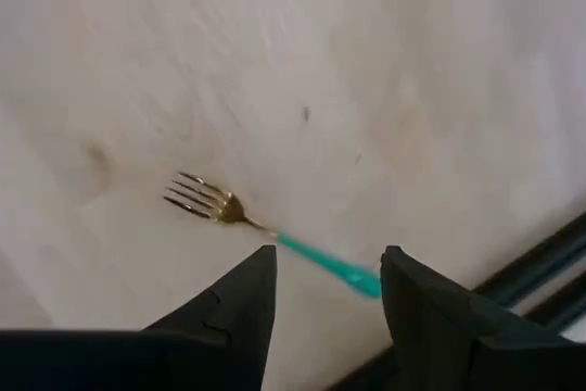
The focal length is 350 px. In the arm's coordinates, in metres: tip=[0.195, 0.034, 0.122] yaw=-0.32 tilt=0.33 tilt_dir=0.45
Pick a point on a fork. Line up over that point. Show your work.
Fork: at (262, 230)
Where the gripper would land: (263, 200)
Gap right in the picture ~ -0.002 m
Gap up in the picture ~ -0.021 m
Picture right, in the arm's axes = (cos(yaw), sin(yaw)) = (cos(-0.32), sin(-0.32)) = (0.949, -0.315)
Picture up, in the arm's axes = (-sin(yaw), cos(yaw)) = (0.315, 0.949)
Move = gap right * picture right + gap up * picture up = -0.002 * (0.949, -0.315) + (-0.021) * (0.315, 0.949) = (-0.009, -0.019) m
New position = tip + move = (0.195, 0.034) + (-0.009, -0.019) = (0.186, 0.015) m
Distance to move = sqrt((-0.009)**2 + (-0.019)**2) = 0.021 m
Already lined up (within 0.02 m)? 0.021 >= 0.02, so no
